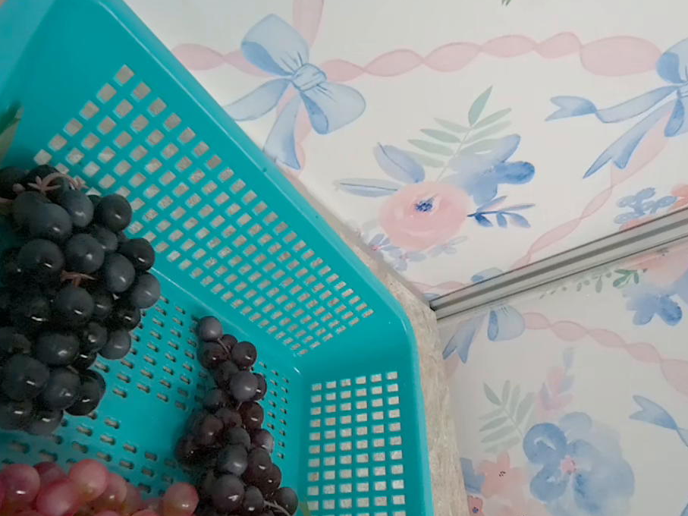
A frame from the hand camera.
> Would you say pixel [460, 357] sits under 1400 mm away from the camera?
yes
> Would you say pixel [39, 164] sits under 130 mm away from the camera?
no
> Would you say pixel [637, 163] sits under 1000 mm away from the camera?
yes
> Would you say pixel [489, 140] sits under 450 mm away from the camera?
no
